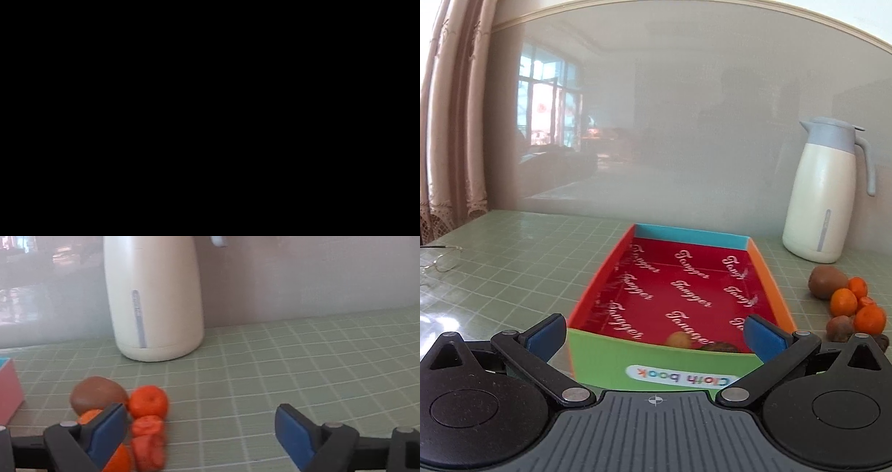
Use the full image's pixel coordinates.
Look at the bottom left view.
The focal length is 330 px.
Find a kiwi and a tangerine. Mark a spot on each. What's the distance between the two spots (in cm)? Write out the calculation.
Kiwi: at (98, 393), depth ~ 29.5 cm
Tangerine: at (147, 401), depth ~ 29.5 cm
Offset across the image ~ 4.8 cm
Depth offset = 29.5 - 29.5 = 0.0 cm
Total distance = sqrt(offset across the image**2 + depth offset**2) = sqrt(4.8**2 + 0.0**2) = 4.8 cm
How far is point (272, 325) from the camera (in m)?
0.513
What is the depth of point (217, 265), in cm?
52.3
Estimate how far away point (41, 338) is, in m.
0.564
